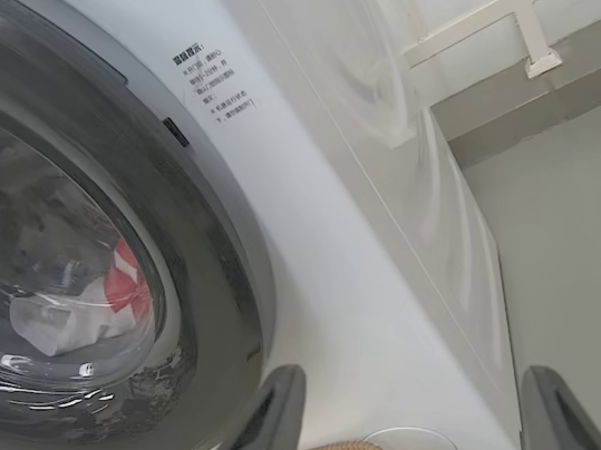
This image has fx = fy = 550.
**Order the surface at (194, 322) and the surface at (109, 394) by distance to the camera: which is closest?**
the surface at (194, 322)

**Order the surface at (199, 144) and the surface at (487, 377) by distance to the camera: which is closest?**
the surface at (199, 144)

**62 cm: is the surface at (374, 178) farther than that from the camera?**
no

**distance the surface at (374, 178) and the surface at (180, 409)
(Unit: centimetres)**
26.3 cm

